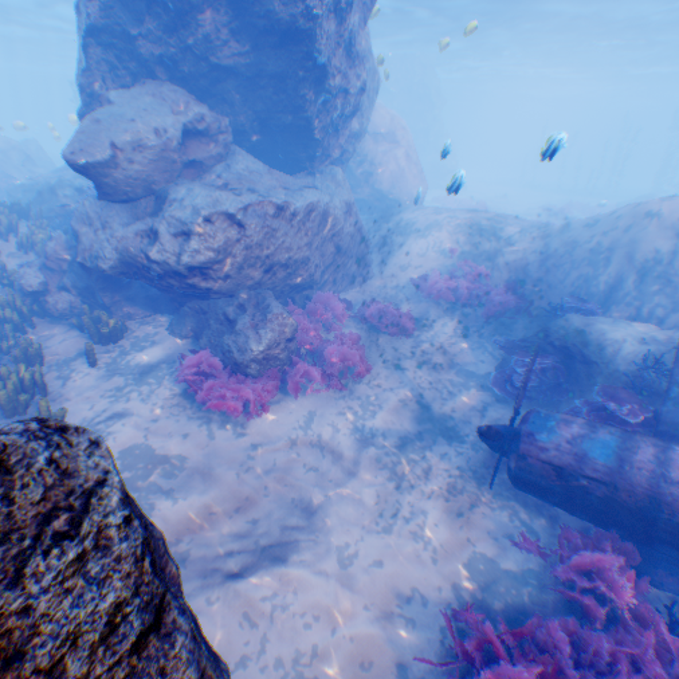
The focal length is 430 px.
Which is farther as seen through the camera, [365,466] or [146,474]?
[365,466]

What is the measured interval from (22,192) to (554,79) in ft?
207

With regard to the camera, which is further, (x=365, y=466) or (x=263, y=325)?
(x=263, y=325)

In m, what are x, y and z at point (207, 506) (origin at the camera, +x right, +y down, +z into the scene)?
(-1.90, 2.37, 6.03)

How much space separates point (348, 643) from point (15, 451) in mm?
4959

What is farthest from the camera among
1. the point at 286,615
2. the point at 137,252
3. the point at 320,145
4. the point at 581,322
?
the point at 320,145

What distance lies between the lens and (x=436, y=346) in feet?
38.7

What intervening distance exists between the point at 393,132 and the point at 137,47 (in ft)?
49.6

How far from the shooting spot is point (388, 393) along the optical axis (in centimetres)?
960

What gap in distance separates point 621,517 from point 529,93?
82809 mm

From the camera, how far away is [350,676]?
467 centimetres

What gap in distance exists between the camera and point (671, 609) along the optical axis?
5706mm

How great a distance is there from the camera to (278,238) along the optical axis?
9434 millimetres

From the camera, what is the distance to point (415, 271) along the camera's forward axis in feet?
48.1

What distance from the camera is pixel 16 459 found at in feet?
4.25

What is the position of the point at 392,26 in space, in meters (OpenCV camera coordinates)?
(4.03, -24.43, 33.51)

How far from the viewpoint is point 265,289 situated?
32.9 ft

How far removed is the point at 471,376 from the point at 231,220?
260 inches

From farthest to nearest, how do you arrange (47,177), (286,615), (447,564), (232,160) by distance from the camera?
1. (47,177)
2. (232,160)
3. (447,564)
4. (286,615)

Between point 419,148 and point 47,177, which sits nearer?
point 47,177

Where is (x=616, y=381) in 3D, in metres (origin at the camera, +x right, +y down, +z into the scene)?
(5.47, 0.83, 8.89)

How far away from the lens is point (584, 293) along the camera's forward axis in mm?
11907

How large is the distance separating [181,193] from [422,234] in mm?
9837
